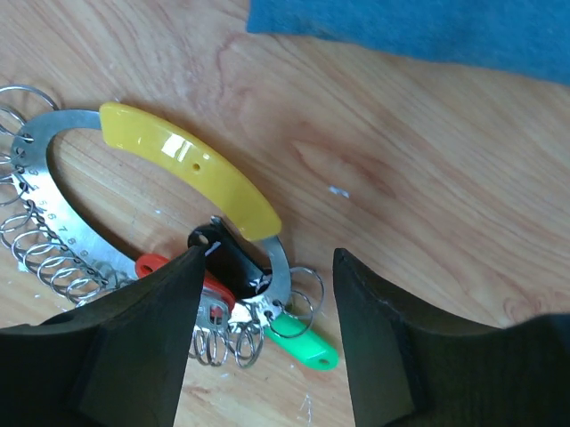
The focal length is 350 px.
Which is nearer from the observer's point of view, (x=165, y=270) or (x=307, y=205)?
(x=165, y=270)

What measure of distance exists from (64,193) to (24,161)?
0.020 metres

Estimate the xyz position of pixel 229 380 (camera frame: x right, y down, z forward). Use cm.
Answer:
(-3.1, 9.8, 19.9)

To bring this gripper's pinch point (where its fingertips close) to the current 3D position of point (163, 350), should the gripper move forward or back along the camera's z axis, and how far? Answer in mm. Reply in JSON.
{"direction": "back", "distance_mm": 50}

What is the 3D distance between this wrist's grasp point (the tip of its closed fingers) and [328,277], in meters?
0.034

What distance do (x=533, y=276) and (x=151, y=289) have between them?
6.38 inches

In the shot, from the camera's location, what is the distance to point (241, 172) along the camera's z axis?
0.474ft

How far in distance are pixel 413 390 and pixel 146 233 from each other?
133 mm

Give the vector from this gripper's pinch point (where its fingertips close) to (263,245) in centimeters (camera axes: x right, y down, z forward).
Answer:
(-0.2, -0.4, 0.8)

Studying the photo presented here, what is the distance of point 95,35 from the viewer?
12.6 cm

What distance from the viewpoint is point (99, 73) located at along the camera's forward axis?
0.432ft

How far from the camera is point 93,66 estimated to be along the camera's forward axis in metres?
0.131

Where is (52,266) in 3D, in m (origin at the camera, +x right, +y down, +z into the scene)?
(-0.115, 0.028, 0.171)

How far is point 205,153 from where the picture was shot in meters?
0.132

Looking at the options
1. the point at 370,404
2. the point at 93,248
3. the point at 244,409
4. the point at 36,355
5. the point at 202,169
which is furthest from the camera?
the point at 244,409

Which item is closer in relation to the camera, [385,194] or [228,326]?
[385,194]

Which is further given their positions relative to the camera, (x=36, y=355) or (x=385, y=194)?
(x=385, y=194)

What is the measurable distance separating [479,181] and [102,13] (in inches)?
6.17

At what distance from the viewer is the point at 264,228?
0.470 feet

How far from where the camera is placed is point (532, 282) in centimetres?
15.7

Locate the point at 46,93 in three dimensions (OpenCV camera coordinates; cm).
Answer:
(-9.4, -4.7, 13.6)

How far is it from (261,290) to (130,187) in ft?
0.243

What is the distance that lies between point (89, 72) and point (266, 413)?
7.99 inches

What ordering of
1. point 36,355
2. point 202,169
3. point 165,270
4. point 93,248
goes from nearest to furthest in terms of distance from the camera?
point 36,355 < point 165,270 < point 202,169 < point 93,248

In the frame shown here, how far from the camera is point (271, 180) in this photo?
14.5 cm

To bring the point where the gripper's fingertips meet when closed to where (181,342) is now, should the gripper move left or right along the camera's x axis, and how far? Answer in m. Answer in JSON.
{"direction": "left", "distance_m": 0.027}

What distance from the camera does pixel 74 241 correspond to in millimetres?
160
